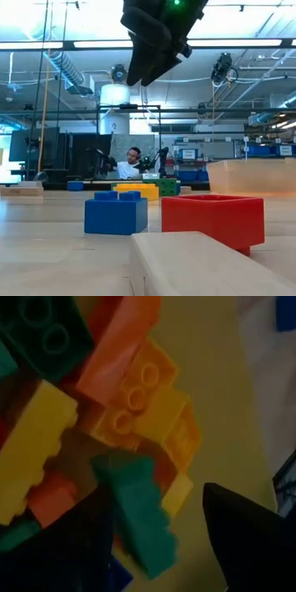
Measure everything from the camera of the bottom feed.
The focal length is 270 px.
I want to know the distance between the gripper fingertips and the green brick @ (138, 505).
1.8cm.
